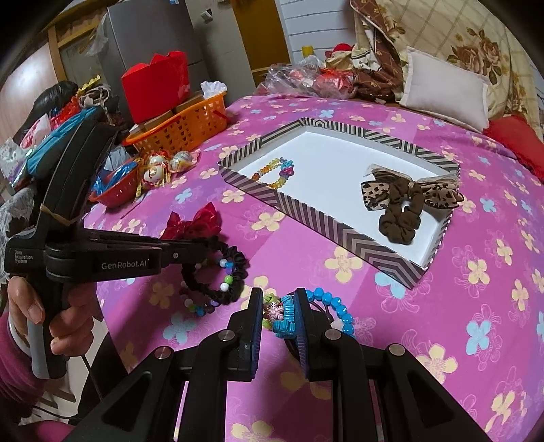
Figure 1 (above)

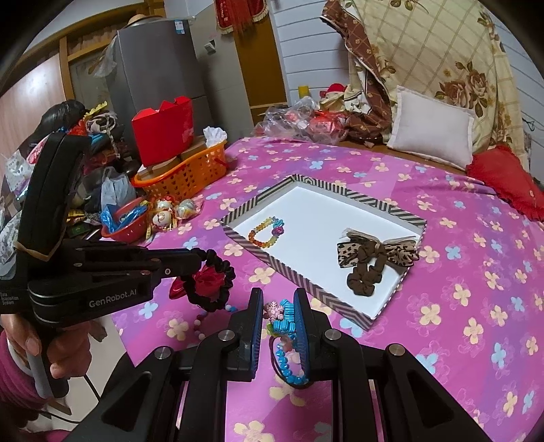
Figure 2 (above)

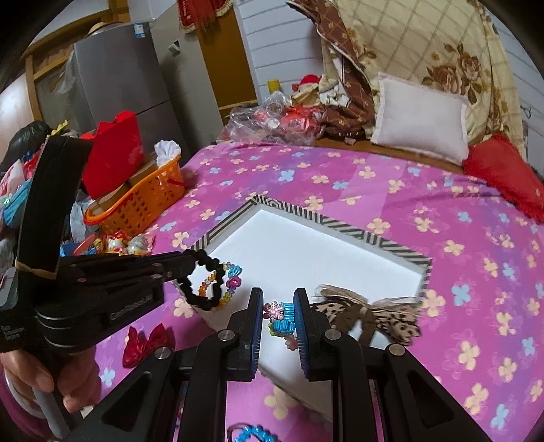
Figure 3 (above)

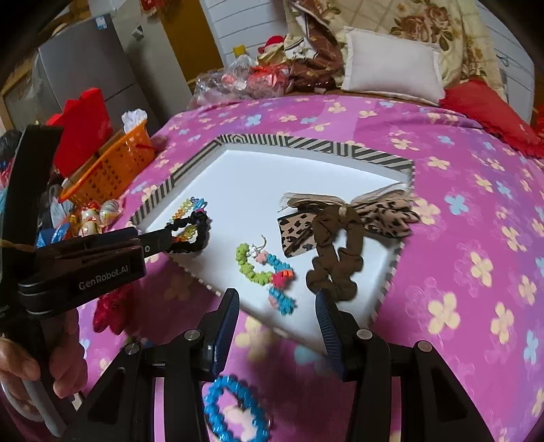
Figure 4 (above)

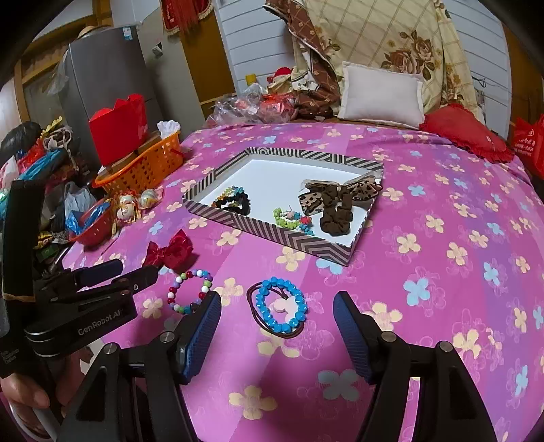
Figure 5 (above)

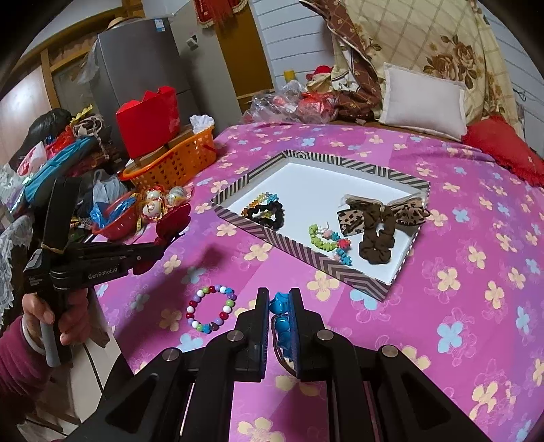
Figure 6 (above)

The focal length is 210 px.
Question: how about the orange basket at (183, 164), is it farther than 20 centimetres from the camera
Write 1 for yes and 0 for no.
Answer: 1

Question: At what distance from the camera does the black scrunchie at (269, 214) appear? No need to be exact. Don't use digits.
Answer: thirty-five centimetres

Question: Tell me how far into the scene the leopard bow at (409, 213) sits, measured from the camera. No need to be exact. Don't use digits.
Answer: twenty-two centimetres

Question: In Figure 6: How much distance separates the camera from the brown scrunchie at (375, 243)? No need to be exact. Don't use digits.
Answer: twenty-four centimetres

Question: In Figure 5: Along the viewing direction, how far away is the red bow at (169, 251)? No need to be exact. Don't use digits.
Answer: thirty centimetres

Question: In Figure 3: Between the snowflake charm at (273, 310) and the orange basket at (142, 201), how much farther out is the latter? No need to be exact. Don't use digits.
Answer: thirty-four centimetres

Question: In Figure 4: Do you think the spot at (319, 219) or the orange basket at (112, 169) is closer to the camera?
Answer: the spot at (319, 219)

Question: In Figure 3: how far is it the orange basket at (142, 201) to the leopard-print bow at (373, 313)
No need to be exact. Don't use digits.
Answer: fifty-four centimetres

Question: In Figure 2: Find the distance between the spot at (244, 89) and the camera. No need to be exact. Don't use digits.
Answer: one hundred twenty-three centimetres

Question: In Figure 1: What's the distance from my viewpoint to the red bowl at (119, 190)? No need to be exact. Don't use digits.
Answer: thirty-seven centimetres

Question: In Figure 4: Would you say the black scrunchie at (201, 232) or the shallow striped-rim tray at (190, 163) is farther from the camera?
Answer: the shallow striped-rim tray

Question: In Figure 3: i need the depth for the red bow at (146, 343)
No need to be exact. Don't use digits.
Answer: twenty-three centimetres

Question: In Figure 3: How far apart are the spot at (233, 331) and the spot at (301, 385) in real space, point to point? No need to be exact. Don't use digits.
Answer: seventeen centimetres

